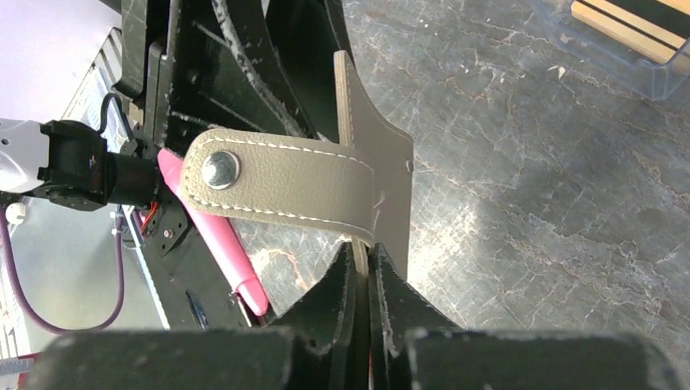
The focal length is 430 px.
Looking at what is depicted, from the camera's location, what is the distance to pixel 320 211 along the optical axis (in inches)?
4.06

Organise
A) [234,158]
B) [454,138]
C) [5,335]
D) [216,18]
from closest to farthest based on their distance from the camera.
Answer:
1. [234,158]
2. [216,18]
3. [454,138]
4. [5,335]

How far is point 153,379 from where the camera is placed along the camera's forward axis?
0.03 m

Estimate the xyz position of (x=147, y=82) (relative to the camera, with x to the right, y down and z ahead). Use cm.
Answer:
(-7.2, -4.1, 16.3)

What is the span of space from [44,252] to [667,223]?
0.88 meters

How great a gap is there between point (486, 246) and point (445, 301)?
0.177 feet

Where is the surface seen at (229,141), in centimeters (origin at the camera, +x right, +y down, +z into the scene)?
(-2.7, -1.2, 10.2)

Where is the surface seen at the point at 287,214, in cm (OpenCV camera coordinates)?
(-1.3, 0.5, 10.2)

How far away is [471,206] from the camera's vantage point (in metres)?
0.33

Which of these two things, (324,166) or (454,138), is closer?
(324,166)

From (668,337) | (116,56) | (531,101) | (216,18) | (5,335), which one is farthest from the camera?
(5,335)

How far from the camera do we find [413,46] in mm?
377

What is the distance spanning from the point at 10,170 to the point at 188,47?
0.37 m

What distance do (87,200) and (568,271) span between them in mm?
484

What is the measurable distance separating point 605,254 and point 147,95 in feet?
0.90

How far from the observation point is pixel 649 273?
0.25 meters

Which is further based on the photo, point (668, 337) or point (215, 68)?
point (668, 337)

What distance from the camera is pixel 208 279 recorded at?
1.628 feet

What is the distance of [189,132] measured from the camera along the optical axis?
0.604ft

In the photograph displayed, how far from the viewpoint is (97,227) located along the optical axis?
2.173ft

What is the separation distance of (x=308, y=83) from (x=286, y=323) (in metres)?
0.15

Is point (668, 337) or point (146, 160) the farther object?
point (146, 160)

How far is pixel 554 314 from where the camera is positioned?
0.928 ft
